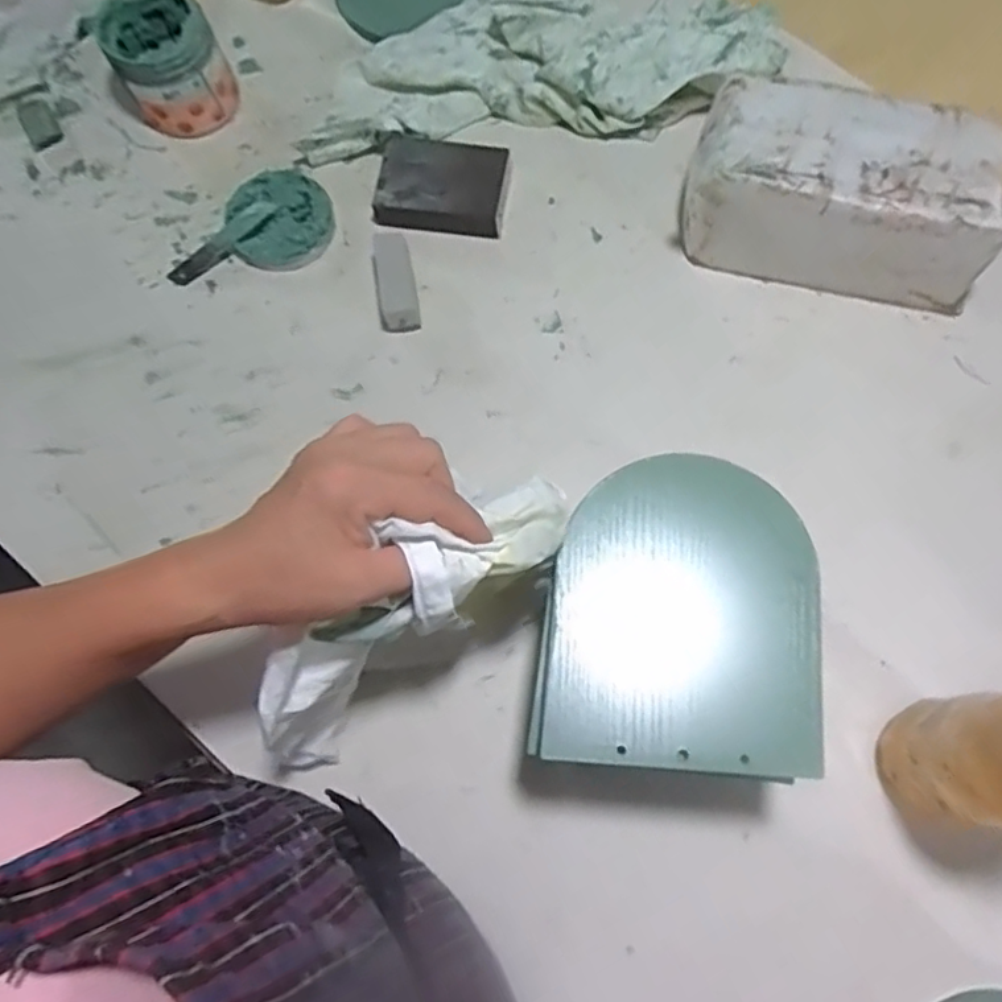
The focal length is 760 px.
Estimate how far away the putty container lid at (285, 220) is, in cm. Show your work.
Edge pixels: (222, 221), (335, 221)
Actual span ~ 9.0 cm
Apparent span = 335 - 222 = 113 px
Distance = focal length * actual span / apparent span = 760 * 9.0 / 113 = 60.5 cm
